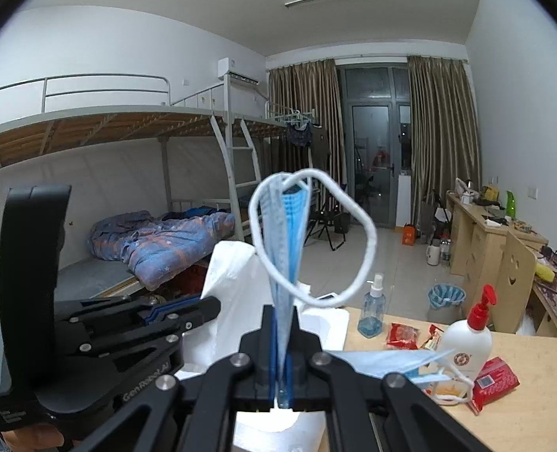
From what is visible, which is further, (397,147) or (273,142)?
(273,142)

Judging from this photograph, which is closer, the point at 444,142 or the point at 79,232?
the point at 79,232

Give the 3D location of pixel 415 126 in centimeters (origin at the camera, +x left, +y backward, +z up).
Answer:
(-192.6, -284.4, 147.0)

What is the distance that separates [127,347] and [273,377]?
86mm

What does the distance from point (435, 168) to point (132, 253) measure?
3.564m

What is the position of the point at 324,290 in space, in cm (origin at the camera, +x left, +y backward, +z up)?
(-39.3, -198.2, -54.2)

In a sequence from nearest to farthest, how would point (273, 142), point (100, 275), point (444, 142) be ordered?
1. point (100, 275)
2. point (444, 142)
3. point (273, 142)

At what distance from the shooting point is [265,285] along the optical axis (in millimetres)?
206

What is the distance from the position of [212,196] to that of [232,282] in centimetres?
301.5

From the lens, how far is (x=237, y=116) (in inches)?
75.82

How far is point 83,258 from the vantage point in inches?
64.45

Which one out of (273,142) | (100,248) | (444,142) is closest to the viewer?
(100,248)

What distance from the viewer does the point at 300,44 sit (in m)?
3.163

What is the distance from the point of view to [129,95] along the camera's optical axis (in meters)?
1.875

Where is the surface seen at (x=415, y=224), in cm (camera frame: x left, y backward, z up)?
(-194.2, -306.0, 6.8)

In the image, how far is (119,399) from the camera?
6.6cm

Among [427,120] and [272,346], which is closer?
[272,346]

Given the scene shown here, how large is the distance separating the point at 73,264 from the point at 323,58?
4.262 meters

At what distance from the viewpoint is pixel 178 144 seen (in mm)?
2518

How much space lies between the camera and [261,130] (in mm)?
2826

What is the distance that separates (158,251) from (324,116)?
10.389 feet

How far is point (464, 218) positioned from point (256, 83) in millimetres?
3456

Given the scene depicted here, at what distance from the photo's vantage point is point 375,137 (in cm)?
332.8
